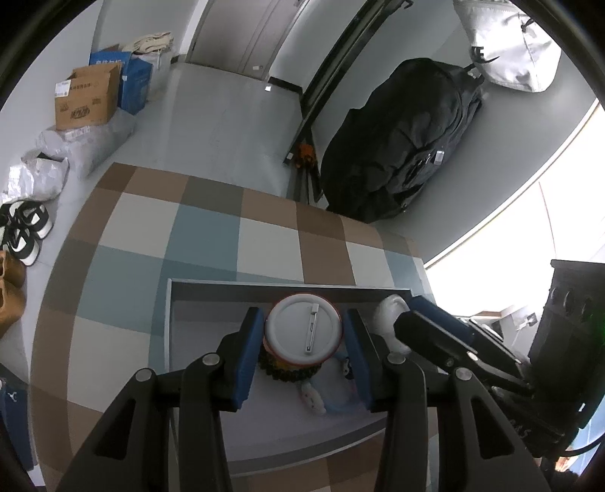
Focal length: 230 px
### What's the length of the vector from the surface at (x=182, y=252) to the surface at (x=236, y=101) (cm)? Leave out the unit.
158.4

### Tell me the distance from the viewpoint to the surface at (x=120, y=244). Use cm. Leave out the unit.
15.0

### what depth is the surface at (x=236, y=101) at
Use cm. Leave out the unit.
129.0

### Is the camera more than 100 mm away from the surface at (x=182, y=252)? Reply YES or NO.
YES

